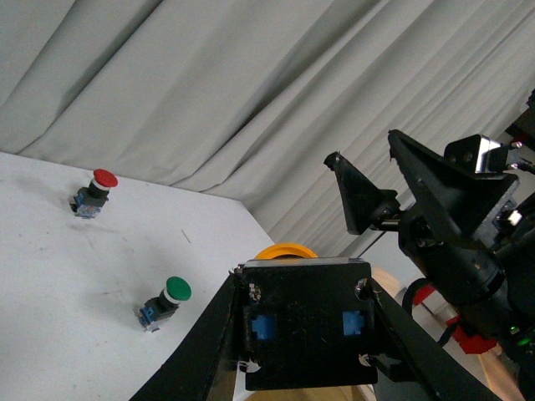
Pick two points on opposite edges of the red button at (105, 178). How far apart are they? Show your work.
Physical size: about 3.6 cm
Endpoints: (94, 173), (116, 184)
Size in the image = sqrt((116 - 94)^2 + (184 - 173)^2) = 25 px
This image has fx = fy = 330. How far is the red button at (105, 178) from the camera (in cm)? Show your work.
Distance from the camera = focal length * physical size / size in the image = 330 * 3.6 / 25 = 47.5 cm
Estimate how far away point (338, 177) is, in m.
0.284
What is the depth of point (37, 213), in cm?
46.6
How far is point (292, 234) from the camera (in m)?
1.431
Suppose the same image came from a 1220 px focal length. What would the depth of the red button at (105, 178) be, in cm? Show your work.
Distance from the camera = focal length * physical size / size in the image = 1220 * 3.6 / 25 = 175.7 cm
